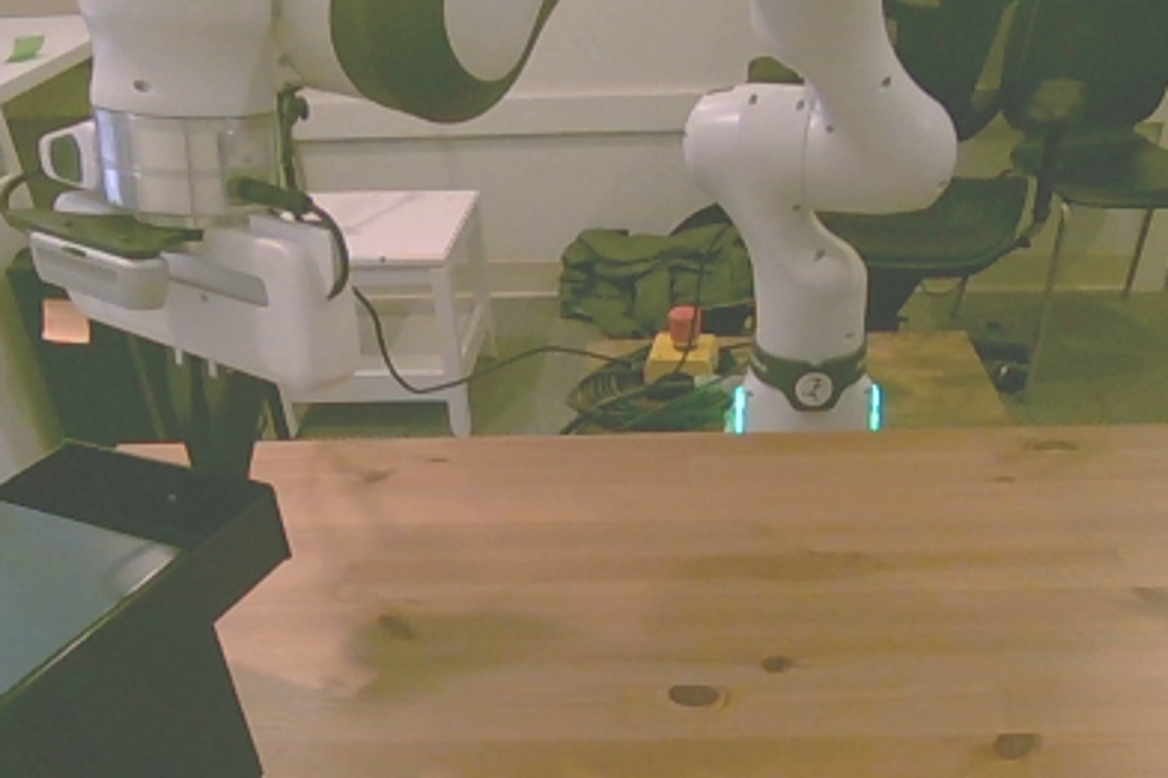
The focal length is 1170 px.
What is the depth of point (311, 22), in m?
0.561
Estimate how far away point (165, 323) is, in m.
0.616
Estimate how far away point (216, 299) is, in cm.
58.8
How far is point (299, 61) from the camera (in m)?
0.590
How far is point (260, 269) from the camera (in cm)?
56.7
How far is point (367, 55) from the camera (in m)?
0.542
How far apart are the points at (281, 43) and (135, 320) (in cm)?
16.6
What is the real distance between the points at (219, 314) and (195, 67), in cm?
11.7
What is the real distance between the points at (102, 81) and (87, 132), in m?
0.034
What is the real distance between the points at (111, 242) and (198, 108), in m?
0.119
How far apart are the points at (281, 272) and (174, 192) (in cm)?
6.3
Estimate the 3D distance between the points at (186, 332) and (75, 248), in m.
0.091
